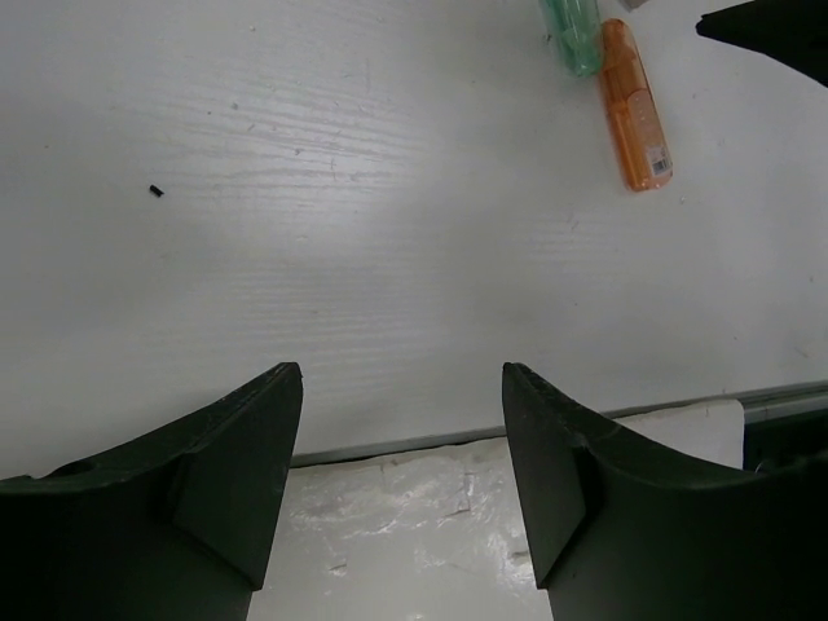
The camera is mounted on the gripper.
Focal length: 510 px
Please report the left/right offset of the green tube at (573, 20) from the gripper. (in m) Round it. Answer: 0.08 right
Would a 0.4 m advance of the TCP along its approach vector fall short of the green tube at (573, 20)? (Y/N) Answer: N
